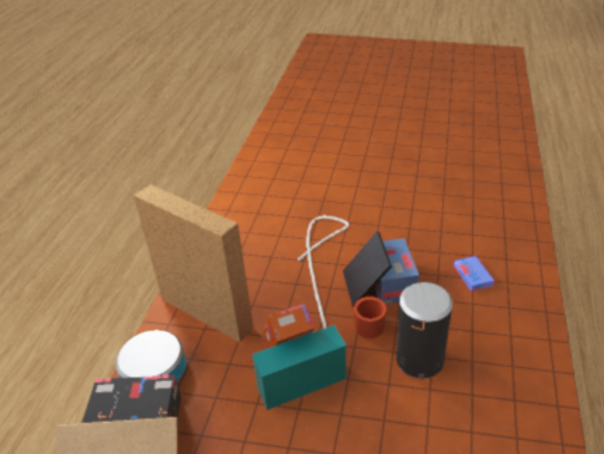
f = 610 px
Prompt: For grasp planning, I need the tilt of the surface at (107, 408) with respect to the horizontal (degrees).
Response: 0

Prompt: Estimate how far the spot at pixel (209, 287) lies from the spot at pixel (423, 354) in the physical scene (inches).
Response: 11.8

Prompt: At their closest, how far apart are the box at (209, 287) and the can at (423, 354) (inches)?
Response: 8.3

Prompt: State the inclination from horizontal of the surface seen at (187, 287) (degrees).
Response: 90

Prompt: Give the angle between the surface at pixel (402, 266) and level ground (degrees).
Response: 0

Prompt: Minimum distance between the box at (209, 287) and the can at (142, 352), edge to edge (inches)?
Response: 2.2

